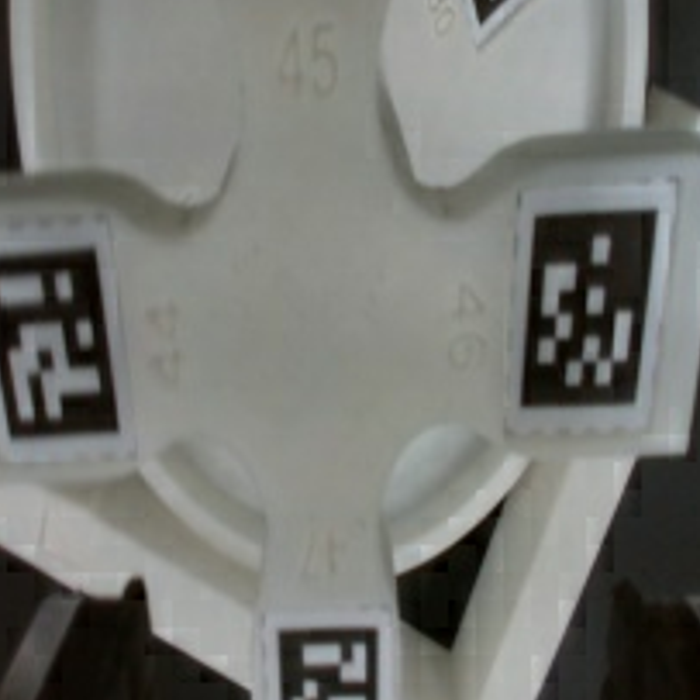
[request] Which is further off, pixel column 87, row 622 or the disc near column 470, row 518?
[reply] As for pixel column 87, row 622 and the disc near column 470, row 518, the farther away is the disc near column 470, row 518.
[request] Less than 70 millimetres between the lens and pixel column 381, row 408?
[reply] No.
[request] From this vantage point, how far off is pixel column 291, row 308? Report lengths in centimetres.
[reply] Seen from the camera, pixel column 291, row 308 lies at a depth of 9.0 centimetres.
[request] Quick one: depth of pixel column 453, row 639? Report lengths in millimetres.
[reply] Pixel column 453, row 639 has a depth from the camera of 244 millimetres.
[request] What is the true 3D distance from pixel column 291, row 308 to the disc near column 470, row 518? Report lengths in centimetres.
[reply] The distance of pixel column 291, row 308 from the disc near column 470, row 518 is about 13.8 centimetres.
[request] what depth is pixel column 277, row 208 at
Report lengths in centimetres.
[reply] The range from the camera to pixel column 277, row 208 is 8.6 centimetres.
